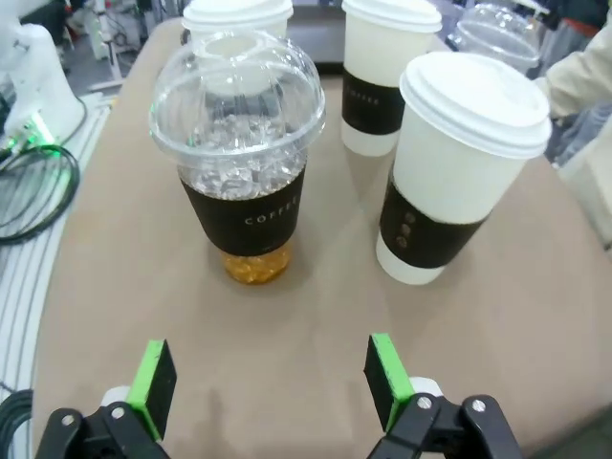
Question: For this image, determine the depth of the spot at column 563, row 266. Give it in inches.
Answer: Around 11 inches.

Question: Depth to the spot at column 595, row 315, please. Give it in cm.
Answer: Around 26 centimeters.

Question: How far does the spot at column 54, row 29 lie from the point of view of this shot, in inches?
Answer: Around 66 inches.

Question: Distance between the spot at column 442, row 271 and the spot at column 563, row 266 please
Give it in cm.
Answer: Around 16 centimeters.

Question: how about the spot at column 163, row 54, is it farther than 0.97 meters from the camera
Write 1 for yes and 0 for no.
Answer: 0

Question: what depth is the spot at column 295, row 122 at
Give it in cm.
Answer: Around 15 centimeters.

